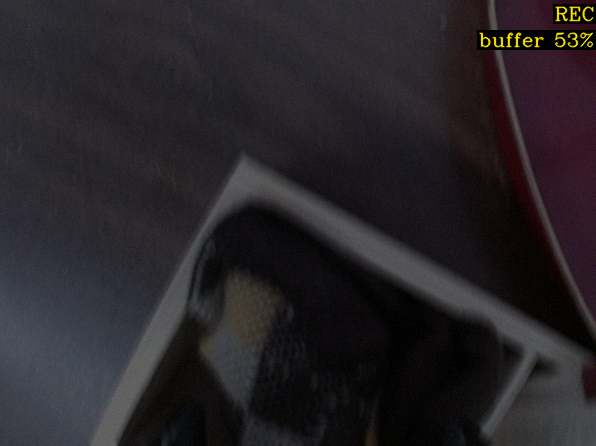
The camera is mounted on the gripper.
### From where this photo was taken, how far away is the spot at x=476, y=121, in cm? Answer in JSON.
{"estimate_cm": 13.7}

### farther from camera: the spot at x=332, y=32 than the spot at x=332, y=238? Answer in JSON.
{"estimate": true}

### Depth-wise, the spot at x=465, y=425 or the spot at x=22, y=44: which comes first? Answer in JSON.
{"estimate": "spot at x=465, y=425"}

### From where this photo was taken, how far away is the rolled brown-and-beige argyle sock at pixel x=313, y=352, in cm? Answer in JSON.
{"estimate_cm": 7.3}

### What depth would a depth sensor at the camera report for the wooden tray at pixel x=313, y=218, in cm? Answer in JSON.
{"estimate_cm": 8.7}

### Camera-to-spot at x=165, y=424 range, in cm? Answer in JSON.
{"estimate_cm": 7.9}

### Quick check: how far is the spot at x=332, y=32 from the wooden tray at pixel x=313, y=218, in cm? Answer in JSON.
{"estimate_cm": 8.9}

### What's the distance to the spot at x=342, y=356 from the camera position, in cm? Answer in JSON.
{"estimate_cm": 7.4}

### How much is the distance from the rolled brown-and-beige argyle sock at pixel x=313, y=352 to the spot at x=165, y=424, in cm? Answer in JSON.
{"estimate_cm": 4.0}

